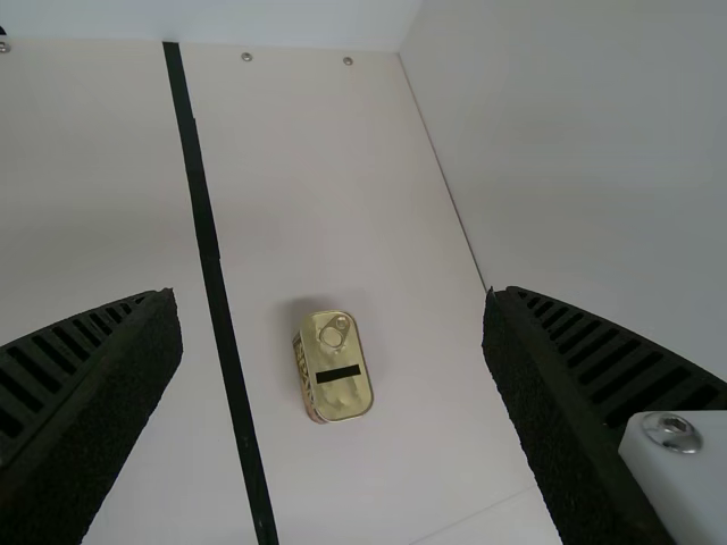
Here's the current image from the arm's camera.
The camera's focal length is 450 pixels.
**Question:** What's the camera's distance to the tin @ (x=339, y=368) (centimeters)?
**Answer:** 41.0 cm.

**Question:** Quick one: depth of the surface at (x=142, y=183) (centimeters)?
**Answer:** 46.2 cm.

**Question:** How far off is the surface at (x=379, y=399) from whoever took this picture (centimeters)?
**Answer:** 45.7 cm.

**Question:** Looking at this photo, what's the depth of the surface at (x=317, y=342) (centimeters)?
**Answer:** 41.2 cm.

